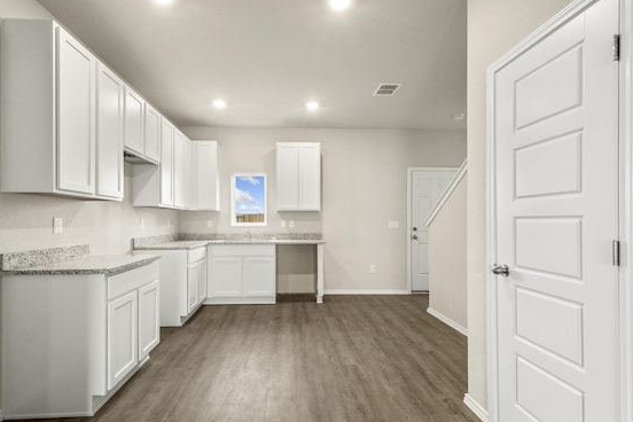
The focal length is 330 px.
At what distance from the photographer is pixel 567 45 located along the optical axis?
5.02 ft

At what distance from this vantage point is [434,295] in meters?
4.45

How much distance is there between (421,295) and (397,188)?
1827 millimetres

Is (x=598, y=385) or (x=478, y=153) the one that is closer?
(x=598, y=385)

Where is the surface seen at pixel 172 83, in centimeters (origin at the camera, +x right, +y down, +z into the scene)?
(-165, -146, 368)

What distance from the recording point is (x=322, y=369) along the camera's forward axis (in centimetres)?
271

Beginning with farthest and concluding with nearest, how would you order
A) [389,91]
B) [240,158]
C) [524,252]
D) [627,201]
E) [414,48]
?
[240,158], [389,91], [414,48], [524,252], [627,201]

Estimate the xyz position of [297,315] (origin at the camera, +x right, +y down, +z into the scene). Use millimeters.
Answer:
(-256, 1358, 4254)

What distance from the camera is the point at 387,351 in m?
3.13

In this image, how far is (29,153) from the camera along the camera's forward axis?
1.93 metres

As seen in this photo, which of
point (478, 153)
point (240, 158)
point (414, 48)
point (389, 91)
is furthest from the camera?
point (240, 158)

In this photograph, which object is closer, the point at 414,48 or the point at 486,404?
the point at 486,404

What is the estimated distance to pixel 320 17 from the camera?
2.56 meters

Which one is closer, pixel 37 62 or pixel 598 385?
pixel 598 385

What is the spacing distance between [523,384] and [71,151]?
9.84 feet

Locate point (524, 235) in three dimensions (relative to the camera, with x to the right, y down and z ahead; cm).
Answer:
(108, 13, 179)

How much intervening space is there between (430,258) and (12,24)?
4.65m

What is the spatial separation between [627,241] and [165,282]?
3.85m

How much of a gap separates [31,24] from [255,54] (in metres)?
1.68

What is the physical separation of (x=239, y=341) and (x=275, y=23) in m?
2.94

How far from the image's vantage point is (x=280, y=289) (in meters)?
5.44

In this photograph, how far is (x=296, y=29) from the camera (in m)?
2.70

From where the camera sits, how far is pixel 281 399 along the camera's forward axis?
224 centimetres
